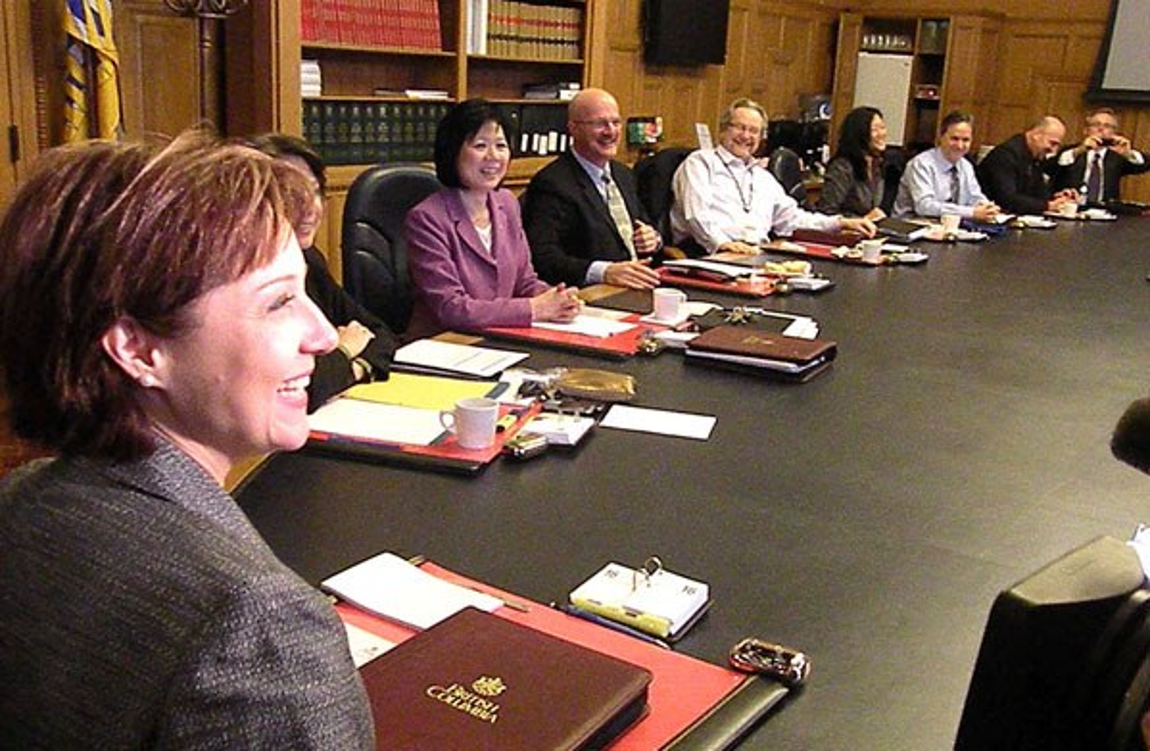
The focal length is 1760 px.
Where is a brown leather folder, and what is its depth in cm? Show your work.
Pixel: (763, 344)
Edge pixels: (694, 339), (836, 352)
Size in the image = sqrt((836 - 694)^2 + (352 - 339)^2) = 143 px
Physical size: about 27.6 cm
Distance from the camera = focal length * physical size / size in the image = 1760 * 27.6 / 143 = 339.7 cm
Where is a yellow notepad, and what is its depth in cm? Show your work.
Pixel: (421, 390)
Edge pixels: (344, 394), (498, 385)
Size in the image = sqrt((498 - 344)^2 + (394 - 385)^2) = 154 px
Physical size: about 26.7 cm
Distance from the camera = focal length * physical size / size in the image = 1760 * 26.7 / 154 = 305.1 cm
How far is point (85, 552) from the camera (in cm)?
170.6
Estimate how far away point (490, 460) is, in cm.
271.7
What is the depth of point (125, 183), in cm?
175.0
